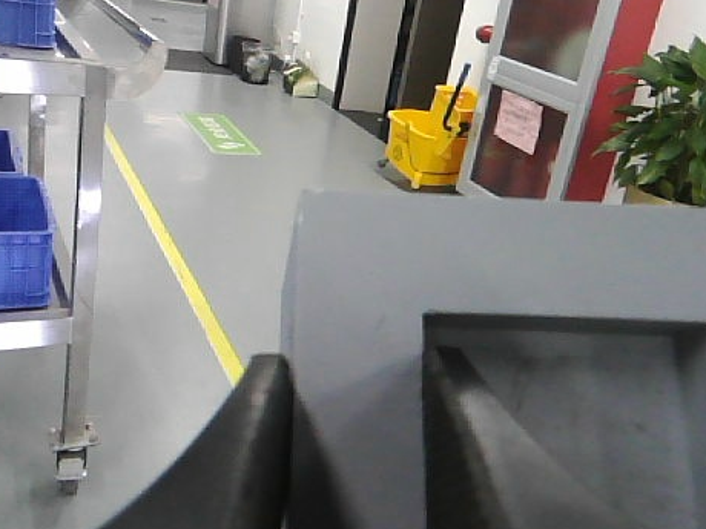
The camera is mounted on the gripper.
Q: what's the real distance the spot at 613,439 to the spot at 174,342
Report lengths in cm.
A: Around 210.4cm.
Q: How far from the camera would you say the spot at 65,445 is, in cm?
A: About 155.4cm.
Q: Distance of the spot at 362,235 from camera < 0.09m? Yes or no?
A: No.
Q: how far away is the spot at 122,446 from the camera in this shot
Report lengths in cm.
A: Roughly 172.9cm from the viewpoint.
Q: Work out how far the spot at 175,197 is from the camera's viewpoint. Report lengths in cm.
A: Around 316.6cm.
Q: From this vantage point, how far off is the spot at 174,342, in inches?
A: It's about 84.8in away.
